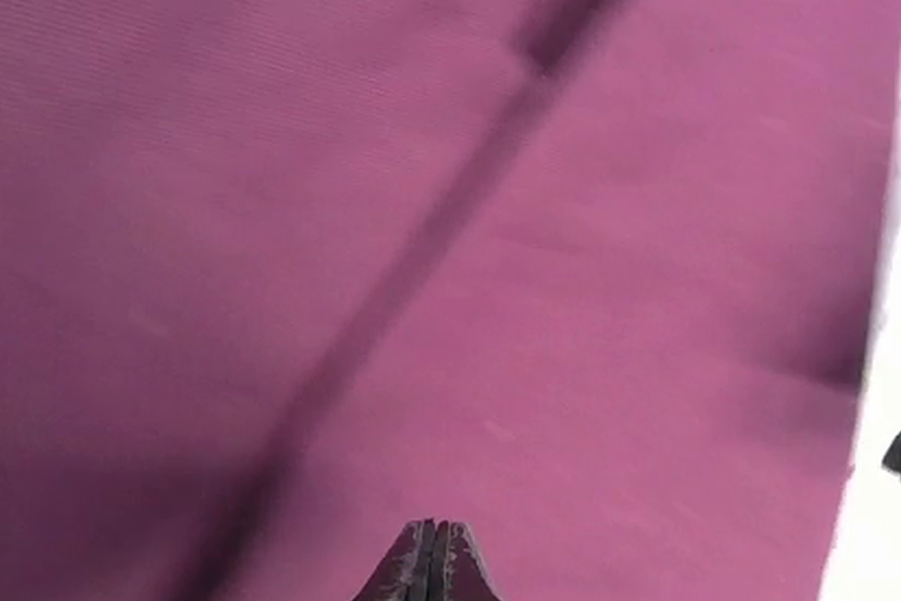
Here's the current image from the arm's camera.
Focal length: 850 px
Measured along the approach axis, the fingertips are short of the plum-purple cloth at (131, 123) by thirty-three millimetres.
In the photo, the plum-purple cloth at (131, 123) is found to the left of the gripper.
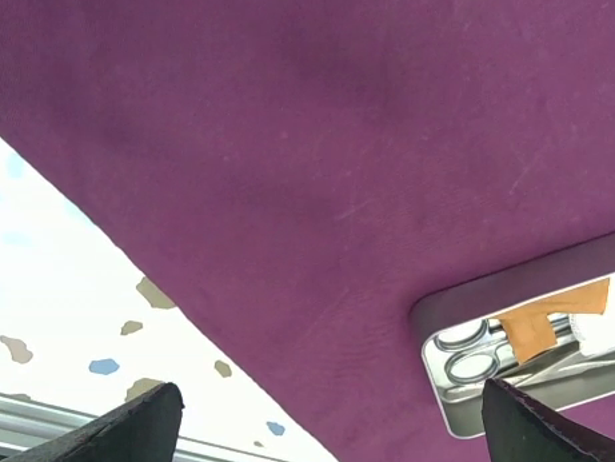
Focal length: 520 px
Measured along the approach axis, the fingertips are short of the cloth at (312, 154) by one hundred eleven millimetres.
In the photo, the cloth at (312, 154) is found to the left of the gripper.
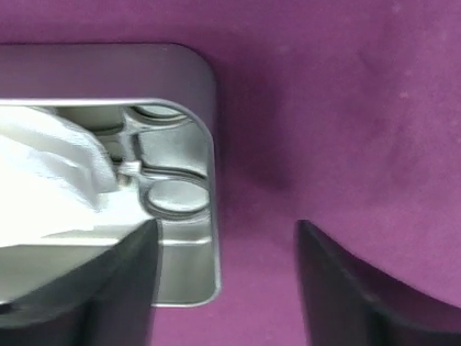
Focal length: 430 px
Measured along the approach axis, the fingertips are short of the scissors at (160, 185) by fifteen millimetres.
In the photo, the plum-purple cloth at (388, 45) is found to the right of the gripper.
